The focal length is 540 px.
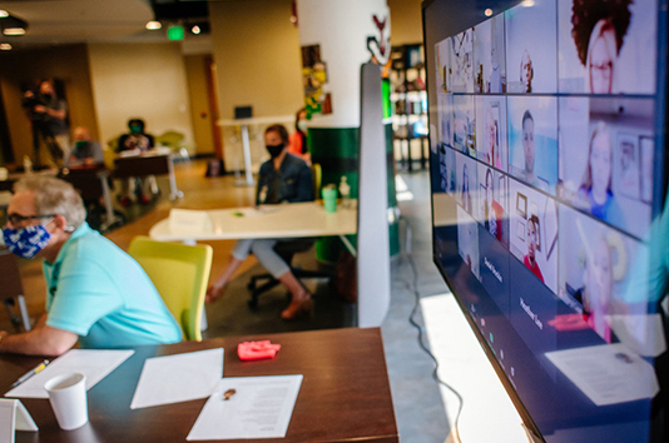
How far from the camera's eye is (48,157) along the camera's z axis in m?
15.5

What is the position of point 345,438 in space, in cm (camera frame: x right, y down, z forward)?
(2, 49, 120)

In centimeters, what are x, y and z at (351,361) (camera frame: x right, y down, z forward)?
(5, 40, 153)

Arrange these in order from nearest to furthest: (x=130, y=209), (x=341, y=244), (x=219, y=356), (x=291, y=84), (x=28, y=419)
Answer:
(x=28, y=419) → (x=219, y=356) → (x=341, y=244) → (x=130, y=209) → (x=291, y=84)

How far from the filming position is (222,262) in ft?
17.8

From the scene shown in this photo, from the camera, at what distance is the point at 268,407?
1328mm

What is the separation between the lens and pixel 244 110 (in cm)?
1019

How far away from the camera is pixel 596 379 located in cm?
53

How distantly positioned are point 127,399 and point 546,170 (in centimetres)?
123

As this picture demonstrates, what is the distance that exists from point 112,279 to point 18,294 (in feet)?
7.46

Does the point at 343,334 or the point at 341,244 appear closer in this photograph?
the point at 343,334

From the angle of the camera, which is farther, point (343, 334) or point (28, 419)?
point (343, 334)

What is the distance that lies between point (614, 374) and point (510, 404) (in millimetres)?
2152

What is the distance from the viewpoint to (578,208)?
1.82ft

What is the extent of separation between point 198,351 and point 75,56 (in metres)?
15.3

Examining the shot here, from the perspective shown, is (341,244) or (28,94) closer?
(341,244)

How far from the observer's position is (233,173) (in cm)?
1176

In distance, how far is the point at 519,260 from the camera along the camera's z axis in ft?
2.49

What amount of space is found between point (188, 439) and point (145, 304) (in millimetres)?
790

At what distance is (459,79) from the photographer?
103 centimetres

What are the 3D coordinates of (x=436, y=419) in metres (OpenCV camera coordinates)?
(0.48, 0.93, 2.47)

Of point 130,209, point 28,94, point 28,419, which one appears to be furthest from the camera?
point 28,94

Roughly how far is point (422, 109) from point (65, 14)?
662cm
